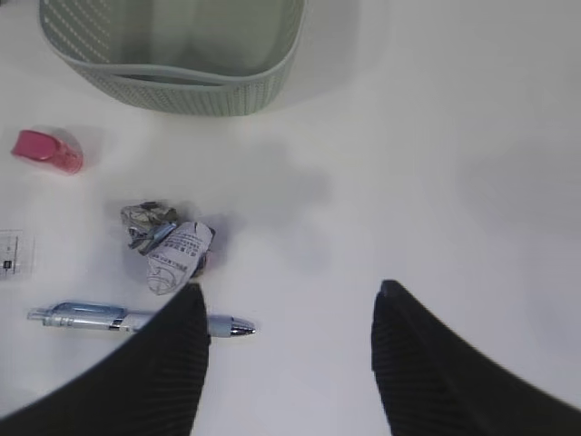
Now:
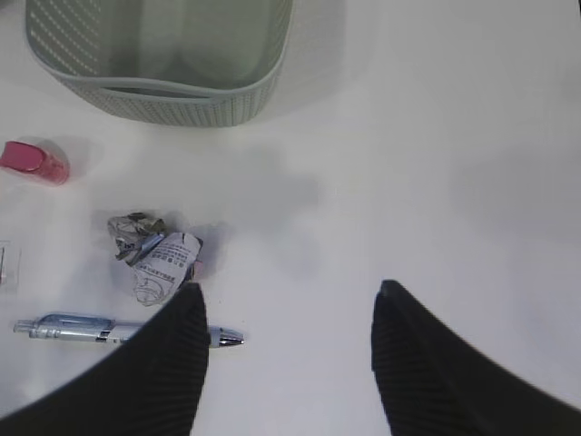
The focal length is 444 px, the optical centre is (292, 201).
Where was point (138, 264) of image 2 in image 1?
[151, 253]
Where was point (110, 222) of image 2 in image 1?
[123, 212]
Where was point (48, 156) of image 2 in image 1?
[62, 145]
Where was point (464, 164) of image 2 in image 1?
[480, 155]
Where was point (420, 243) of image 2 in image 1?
[435, 235]
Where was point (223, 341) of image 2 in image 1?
[234, 330]
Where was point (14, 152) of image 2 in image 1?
[28, 140]
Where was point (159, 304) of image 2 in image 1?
[170, 294]
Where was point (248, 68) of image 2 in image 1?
[260, 57]
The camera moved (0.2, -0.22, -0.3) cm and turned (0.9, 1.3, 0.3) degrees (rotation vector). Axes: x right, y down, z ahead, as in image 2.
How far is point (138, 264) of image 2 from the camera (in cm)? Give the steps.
Same point in image 1: (151, 253)
Lens distortion: small
Without the rotation = (151, 253) rotated by (-0.9, -1.3, -0.3) degrees = (140, 261)
Parallax in y = 261 - 264 = -3 px, too small to triangulate
Depth by eye ≈ 29.0 cm
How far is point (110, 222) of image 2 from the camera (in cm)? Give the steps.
Same point in image 1: (123, 212)
Lens distortion: small
Without the rotation = (123, 212) rotated by (-0.9, -1.3, -0.3) degrees = (111, 220)
Parallax in y = 220 - 222 = -2 px, too small to triangulate
Depth by eye ≈ 30.0 cm
